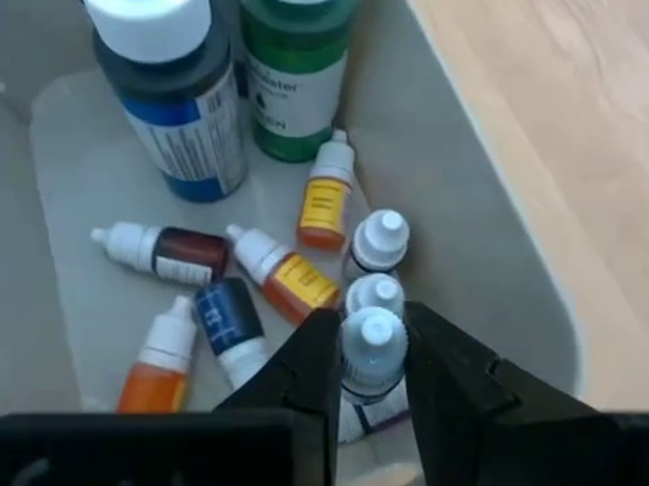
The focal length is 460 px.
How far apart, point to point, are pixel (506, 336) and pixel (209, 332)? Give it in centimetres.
9.4 centimeters
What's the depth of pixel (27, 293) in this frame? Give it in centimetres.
15.0 centimeters
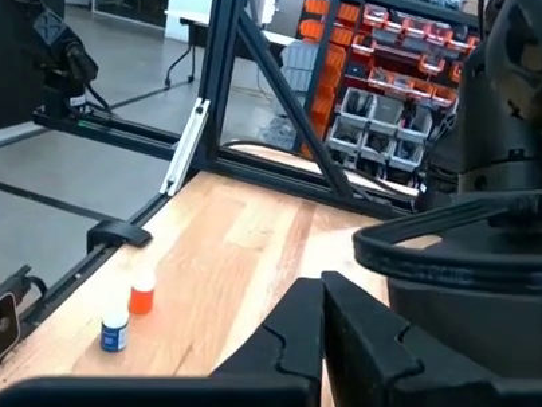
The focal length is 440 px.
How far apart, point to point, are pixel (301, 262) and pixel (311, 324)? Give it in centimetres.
42.9 centimeters
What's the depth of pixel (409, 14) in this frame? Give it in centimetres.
203.7 centimeters
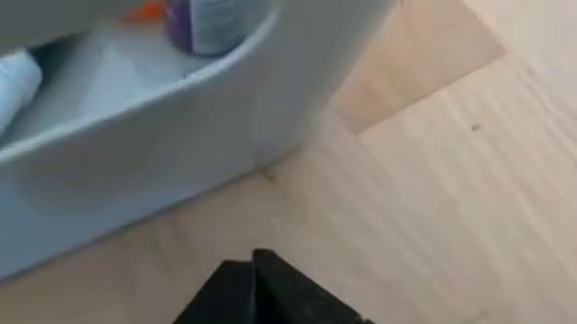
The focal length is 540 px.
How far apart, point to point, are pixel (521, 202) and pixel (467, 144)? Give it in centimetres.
1.9 centimeters
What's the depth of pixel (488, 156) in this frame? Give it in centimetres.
14.5 centimeters
